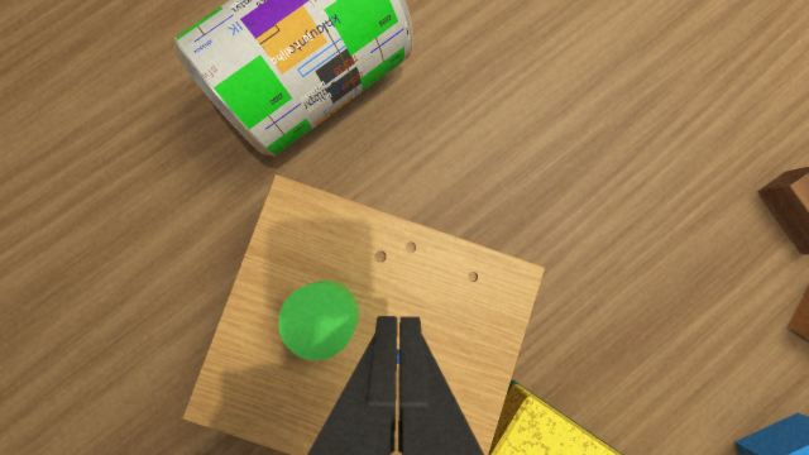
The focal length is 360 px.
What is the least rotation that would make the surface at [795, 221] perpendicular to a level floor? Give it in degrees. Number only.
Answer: 0
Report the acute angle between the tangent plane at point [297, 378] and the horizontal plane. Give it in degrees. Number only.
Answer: 0
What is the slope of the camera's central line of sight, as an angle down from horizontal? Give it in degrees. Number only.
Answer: 85
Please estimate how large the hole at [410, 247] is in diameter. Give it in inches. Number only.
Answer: 0.2
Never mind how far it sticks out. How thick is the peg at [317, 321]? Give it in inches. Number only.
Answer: 1.3
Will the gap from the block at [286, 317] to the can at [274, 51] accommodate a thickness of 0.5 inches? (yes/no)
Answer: yes
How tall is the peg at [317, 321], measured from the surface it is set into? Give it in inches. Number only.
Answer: 0.8
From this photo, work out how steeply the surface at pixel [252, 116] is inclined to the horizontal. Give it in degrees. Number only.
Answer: 48
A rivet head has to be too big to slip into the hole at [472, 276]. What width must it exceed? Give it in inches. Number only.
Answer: 0.2
